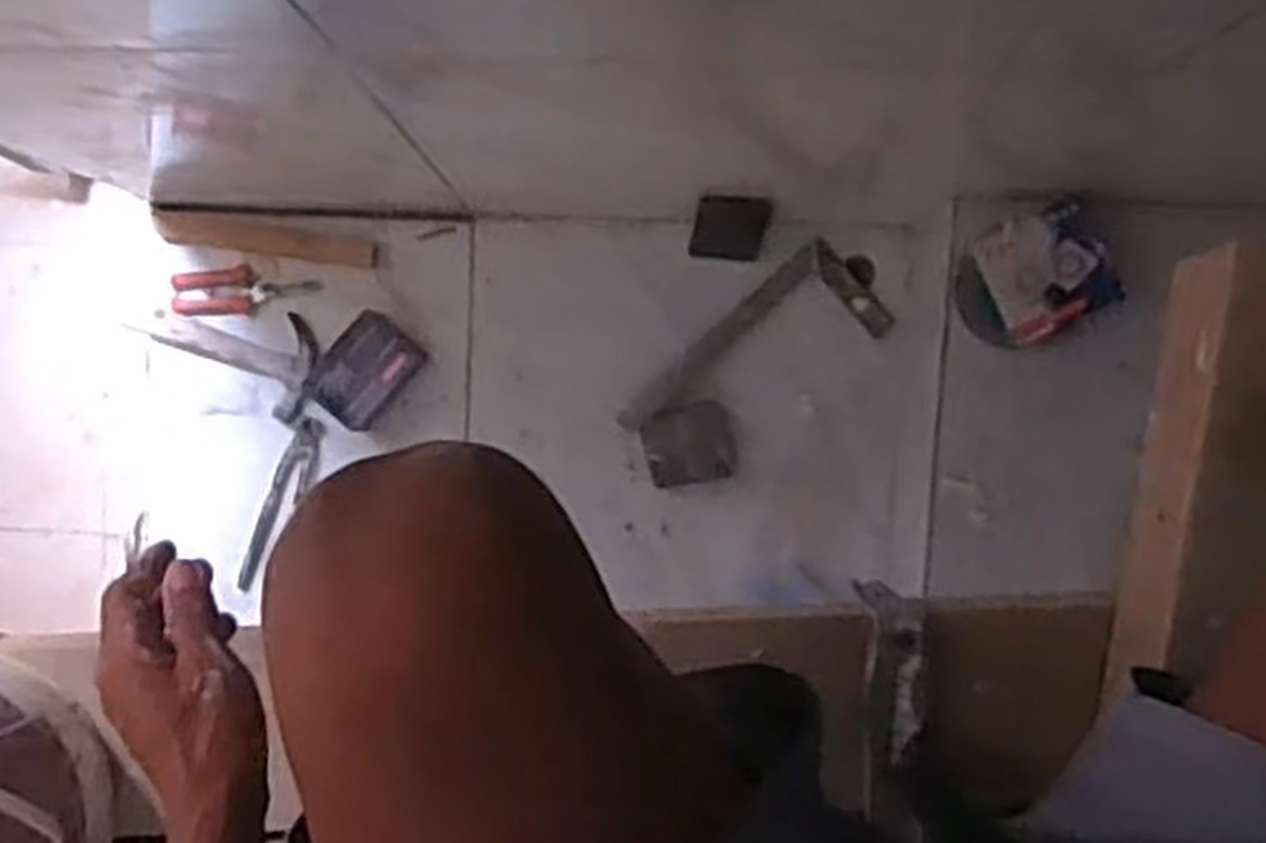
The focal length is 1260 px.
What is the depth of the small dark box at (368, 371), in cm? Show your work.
Edges: (403, 327), (327, 415)
Physical span across the line of sight ≈ 13.0 cm
Span in the image = sqrt((403 - 327)^2 + (415 - 327)^2) = 116 px
Distance from the camera = focal length * physical span / span in the image = 1260 * 13.0 / 116 = 141.2 cm
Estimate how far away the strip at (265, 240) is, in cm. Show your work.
Edges: (153, 223), (382, 254)
Physical span across the line of sight ≈ 26.5 cm
Span in the image = sqrt((382 - 153)^2 + (254 - 223)^2) = 231 px
Distance from the camera = focal length * physical span / span in the image = 1260 * 26.5 / 231 = 144.5 cm
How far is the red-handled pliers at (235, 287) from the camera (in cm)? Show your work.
Edges: (170, 293), (319, 286)
Physical span across the line of sight ≈ 17.1 cm
Span in the image = sqrt((319 - 170)^2 + (293 - 286)^2) = 149 px
Distance from the camera = focal length * physical span / span in the image = 1260 * 17.1 / 149 = 144.6 cm
